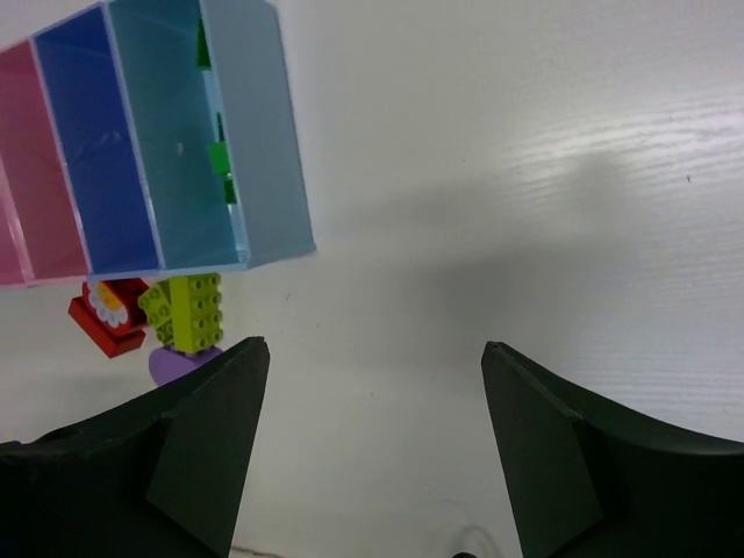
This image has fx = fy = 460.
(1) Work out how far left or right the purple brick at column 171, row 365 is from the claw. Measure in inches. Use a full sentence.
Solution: The left/right displacement of the purple brick at column 171, row 365 relative to the tool tip is 6.6 inches left.
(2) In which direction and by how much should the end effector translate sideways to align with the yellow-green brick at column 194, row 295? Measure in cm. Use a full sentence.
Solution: The left/right gap between the gripper fingers and the yellow-green brick at column 194, row 295 measures 14.0 centimeters left.
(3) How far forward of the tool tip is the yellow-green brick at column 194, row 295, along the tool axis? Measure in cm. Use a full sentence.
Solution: Moving straight along its axis, the tool tip reaches the level of the yellow-green brick at column 194, row 295 after 14.6 centimeters.
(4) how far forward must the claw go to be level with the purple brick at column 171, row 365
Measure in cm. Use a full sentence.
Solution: Projected onto the approach axis, the distance from the fingertips to the purple brick at column 171, row 365 comes to 11.5 centimeters.
